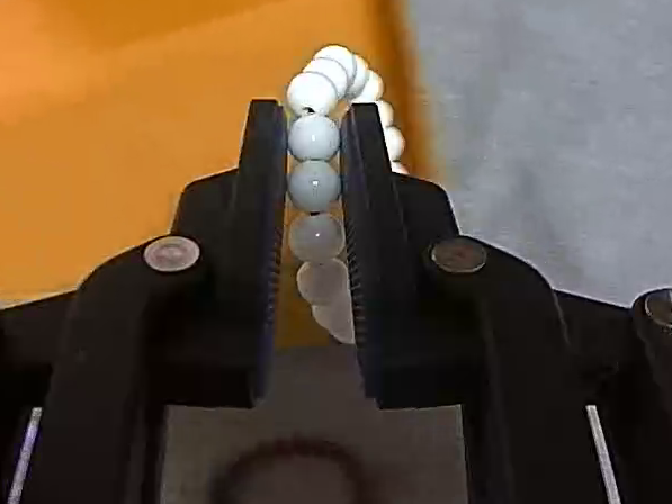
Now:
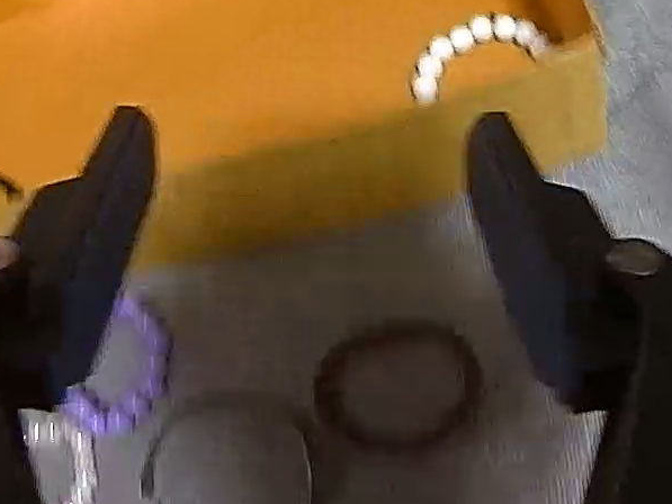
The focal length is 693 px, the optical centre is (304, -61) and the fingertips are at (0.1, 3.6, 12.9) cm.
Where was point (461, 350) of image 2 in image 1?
[348, 466]
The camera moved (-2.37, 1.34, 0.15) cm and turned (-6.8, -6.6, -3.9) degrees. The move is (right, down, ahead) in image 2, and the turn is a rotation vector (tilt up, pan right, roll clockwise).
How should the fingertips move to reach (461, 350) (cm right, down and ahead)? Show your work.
Same point in image 1: (348, 466)
Lens distortion: too large to triangulate
Estimated depth ≈ 18.6 cm
Right of the camera ≈ 5.0 cm
Down from the camera ≈ 12.9 cm
From the fingertips = (right, down, depth) − fingertips = (5.0, 12.9, 18.6) − (0.1, 3.6, 12.9) = (4.9, 9.3, 5.7) cm
If I closed now, would that point be between the fingertips? no
